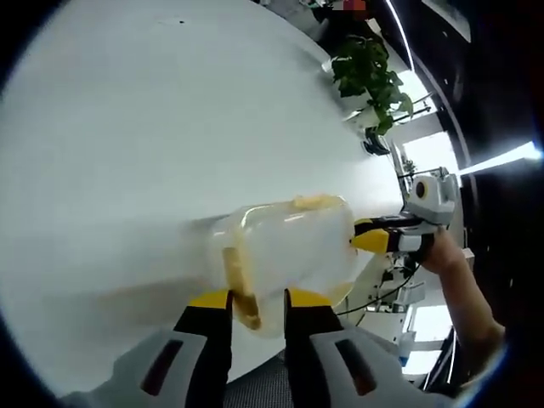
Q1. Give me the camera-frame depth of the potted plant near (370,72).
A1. 39.1 centimetres

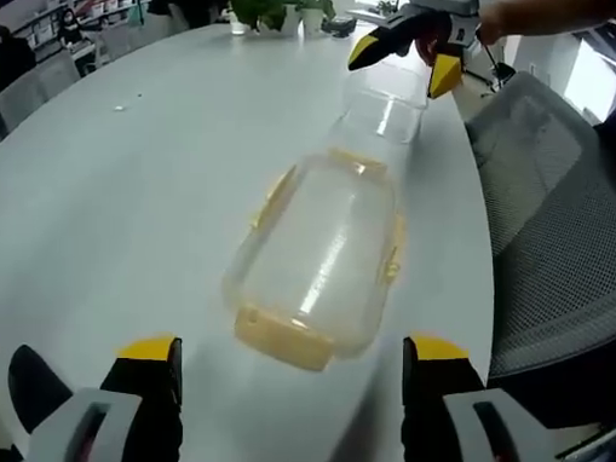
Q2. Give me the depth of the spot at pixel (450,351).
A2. 9.1 centimetres

